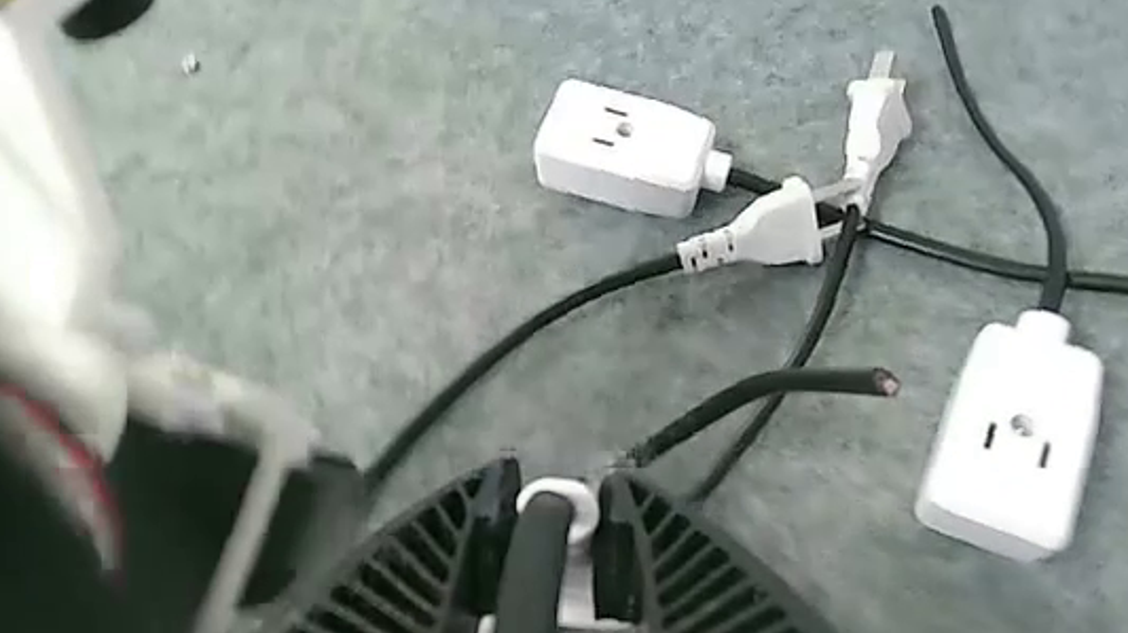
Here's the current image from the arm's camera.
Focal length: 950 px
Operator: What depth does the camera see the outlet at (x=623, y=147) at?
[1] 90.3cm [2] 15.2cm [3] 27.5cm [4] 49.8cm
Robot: 3
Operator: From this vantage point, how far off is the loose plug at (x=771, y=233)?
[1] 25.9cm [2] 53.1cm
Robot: 1
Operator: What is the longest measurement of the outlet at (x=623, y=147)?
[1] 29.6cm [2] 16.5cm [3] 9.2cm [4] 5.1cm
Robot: 4
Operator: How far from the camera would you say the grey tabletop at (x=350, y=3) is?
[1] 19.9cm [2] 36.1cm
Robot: 2
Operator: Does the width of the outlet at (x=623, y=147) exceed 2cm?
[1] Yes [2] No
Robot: 1
